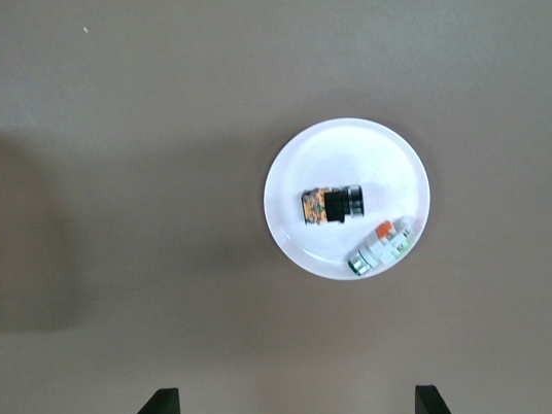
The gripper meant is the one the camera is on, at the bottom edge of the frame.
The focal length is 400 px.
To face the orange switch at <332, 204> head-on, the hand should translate 0.023m to the right and 0.076m up.
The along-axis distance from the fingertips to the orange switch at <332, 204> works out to 0.278m.
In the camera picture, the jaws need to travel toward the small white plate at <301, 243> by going up.
